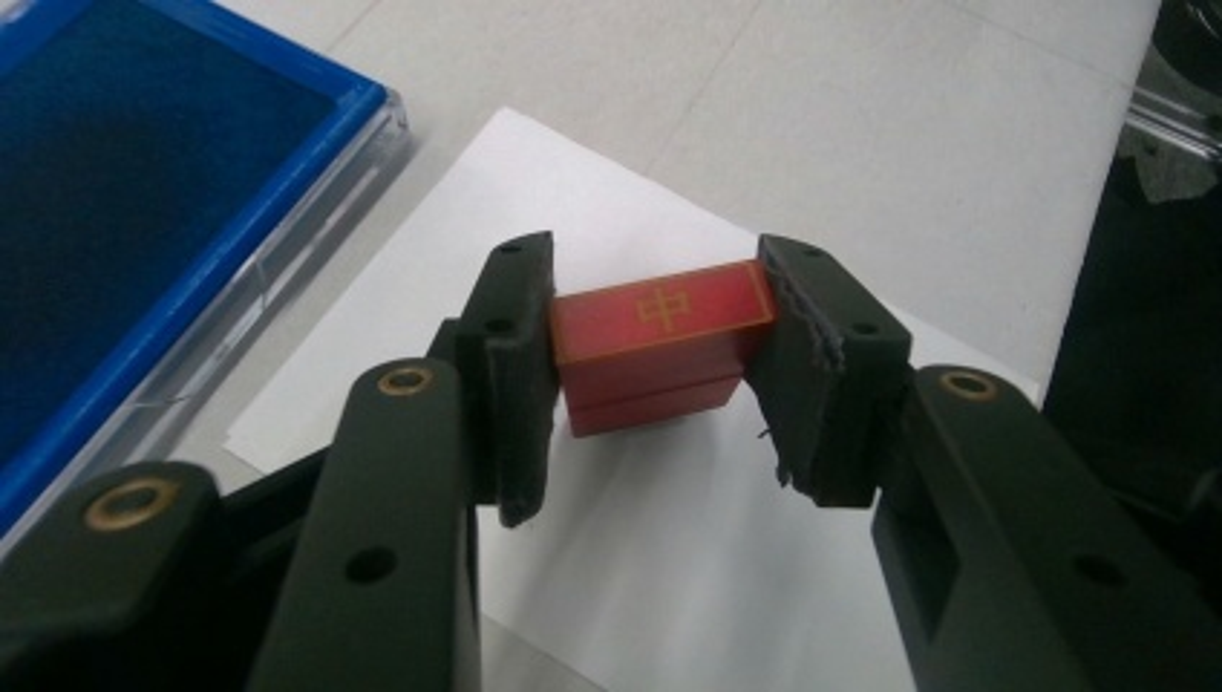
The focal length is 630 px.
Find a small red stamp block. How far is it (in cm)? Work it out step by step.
Location: (661, 344)
Endpoints: (560, 369), (772, 325)
Apparent size = √((772 − 560)² + (369 − 325)²) = 217 px
Real size ≈ 3.5 cm
Depth = focal length × real size ÷ apparent size = 630 × 3.5 ÷ 217 = 10.2 cm
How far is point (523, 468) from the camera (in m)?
0.086
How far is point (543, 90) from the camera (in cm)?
16.7
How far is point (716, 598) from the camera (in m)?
0.124
